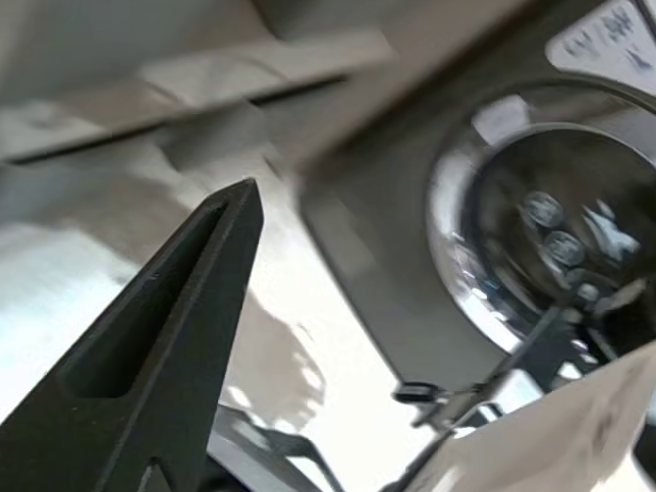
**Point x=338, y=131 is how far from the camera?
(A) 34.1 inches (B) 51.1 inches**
B

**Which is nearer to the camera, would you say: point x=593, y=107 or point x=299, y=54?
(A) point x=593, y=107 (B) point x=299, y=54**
A

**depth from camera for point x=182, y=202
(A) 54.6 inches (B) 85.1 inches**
A

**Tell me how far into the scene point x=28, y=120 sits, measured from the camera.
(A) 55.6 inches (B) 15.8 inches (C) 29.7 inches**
C

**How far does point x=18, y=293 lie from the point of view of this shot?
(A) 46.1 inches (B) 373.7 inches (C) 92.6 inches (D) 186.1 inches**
A

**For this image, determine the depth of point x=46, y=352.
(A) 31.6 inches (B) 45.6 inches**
B

